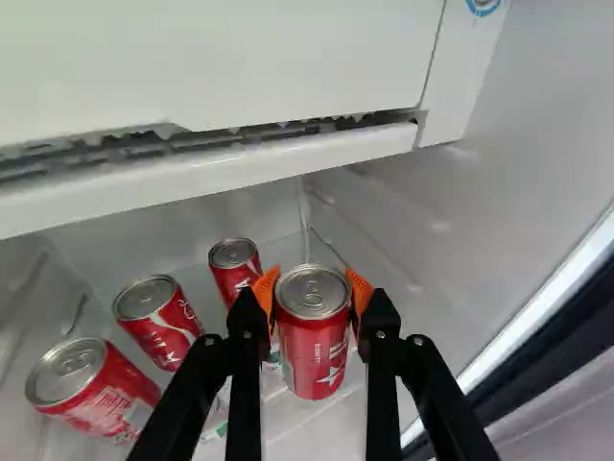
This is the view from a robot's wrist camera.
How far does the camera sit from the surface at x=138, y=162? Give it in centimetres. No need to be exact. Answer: 9 centimetres.
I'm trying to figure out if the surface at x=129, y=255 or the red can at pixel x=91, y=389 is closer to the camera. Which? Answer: The red can at pixel x=91, y=389.
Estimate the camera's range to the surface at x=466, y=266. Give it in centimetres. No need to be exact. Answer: 20 centimetres.
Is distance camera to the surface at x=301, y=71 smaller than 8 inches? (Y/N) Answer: Y.
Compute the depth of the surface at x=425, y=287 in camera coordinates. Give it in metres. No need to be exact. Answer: 0.24 metres.
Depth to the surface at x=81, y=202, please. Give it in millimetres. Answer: 86 millimetres.
